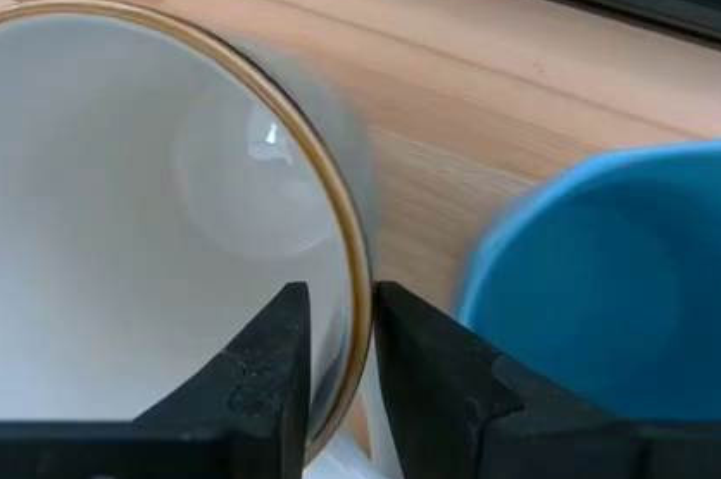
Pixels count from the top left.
1. Forward gap along the gripper's axis between gripper tips and the bright blue mug seen at column 659, row 273?
Options: 12.9 cm | 6.2 cm
6.2 cm
2. What lateral offset do the fingertips have to make up to be aligned with the bright blue mug seen at column 659, row 273?
Options: 10.5 cm to the right | 10.5 cm to the left
10.5 cm to the right
